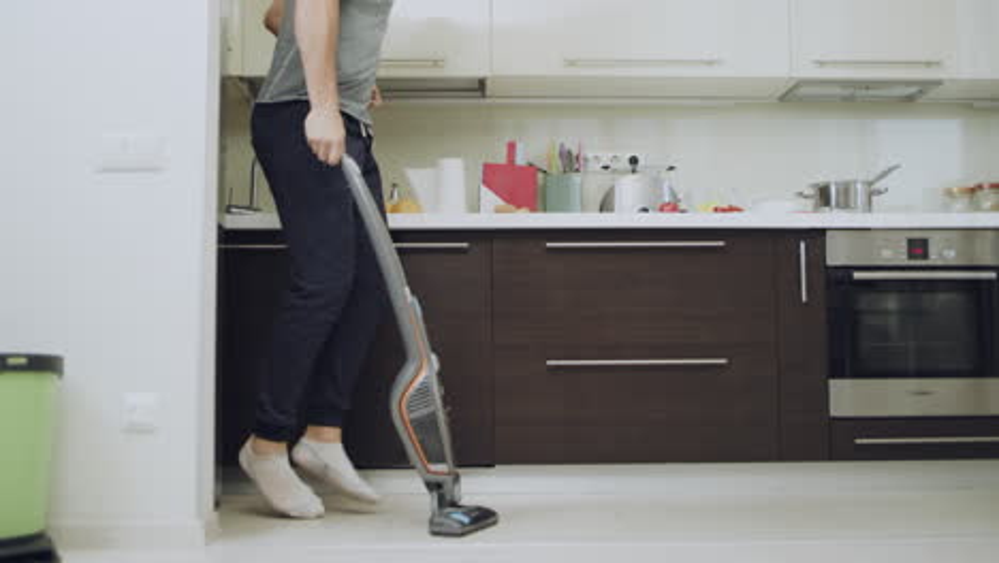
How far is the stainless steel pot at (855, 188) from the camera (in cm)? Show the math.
Edges: (798, 191), (899, 168)
True size ≈ 32.4 cm
Size in pixels = √((899 - 798)² + (191 - 168)²) = 104 px
Focal length ≈ 960 px
Depth = focal length · true size / size in pixels = 960 · 32.4 / 104 = 299.1 cm
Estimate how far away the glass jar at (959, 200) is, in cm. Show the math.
Edges: (943, 198), (976, 198)
True size ≈ 10.6 cm
Size in pixels = 976 - 943 = 33 px
Depth = focal length · true size / size in pixels = 960 · 10.6 / 33 = 308.4 cm
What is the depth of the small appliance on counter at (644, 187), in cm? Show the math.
Edges: (600, 200), (680, 200)
True size ≈ 25.2 cm
Size in pixels = 680 - 600 = 80 px
Depth = focal length · true size / size in pixels = 960 · 25.2 / 80 = 302.4 cm
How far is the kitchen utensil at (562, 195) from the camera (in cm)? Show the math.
Edges: (542, 192), (582, 192)
True size ≈ 12.7 cm
Size in pixels = 582 - 542 = 40 px
Depth = focal length · true size / size in pixels = 960 · 12.7 / 40 = 304.8 cm
